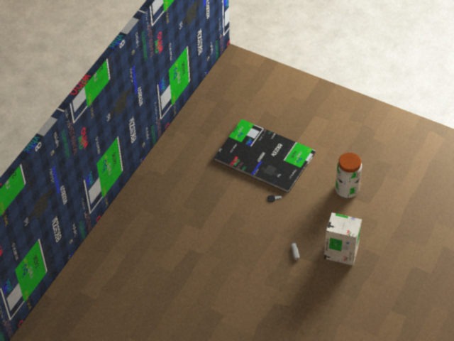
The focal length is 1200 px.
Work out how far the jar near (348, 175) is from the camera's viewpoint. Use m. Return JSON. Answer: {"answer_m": 3.23}
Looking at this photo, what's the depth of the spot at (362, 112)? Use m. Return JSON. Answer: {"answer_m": 3.51}
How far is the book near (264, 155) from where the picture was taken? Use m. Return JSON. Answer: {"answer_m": 3.40}
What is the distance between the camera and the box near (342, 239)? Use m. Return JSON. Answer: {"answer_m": 3.10}
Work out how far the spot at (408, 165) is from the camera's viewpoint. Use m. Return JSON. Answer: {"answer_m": 3.39}
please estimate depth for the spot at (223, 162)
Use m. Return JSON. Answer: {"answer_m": 3.40}
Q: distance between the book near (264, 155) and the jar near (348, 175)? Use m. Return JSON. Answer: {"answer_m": 0.28}
